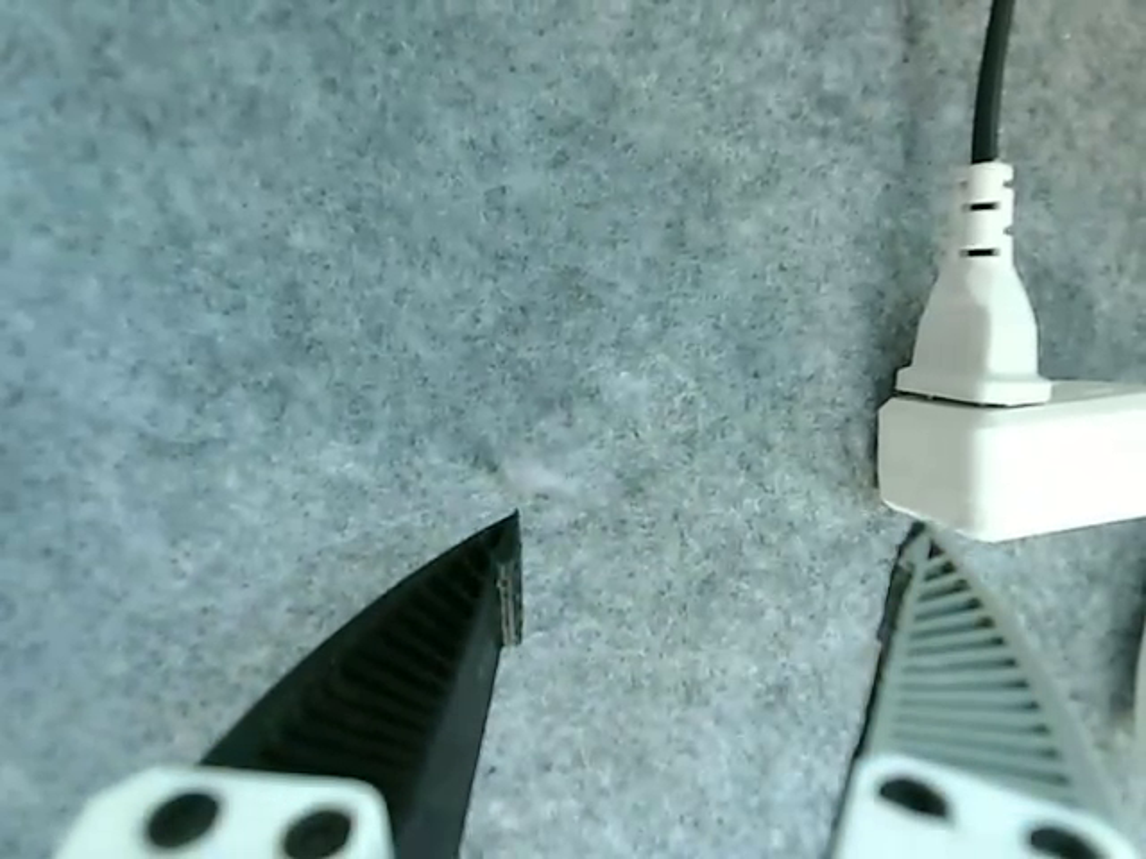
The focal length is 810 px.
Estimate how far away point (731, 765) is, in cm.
15.2
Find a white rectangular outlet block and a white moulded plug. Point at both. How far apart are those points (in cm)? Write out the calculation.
White rectangular outlet block: pixel (1012, 462), depth ~ 12.5 cm
White moulded plug: pixel (976, 314), depth ~ 13.0 cm
Gap across the image ~ 2.4 cm
Depth gap = 13.0 - 12.5 = 0.5 cm
Distance = sqrt(gap across the image**2 + depth gap**2) = sqrt(2.4**2 + 0.5**2) = 2.5 cm
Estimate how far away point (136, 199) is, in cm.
12.1
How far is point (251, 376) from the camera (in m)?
0.127
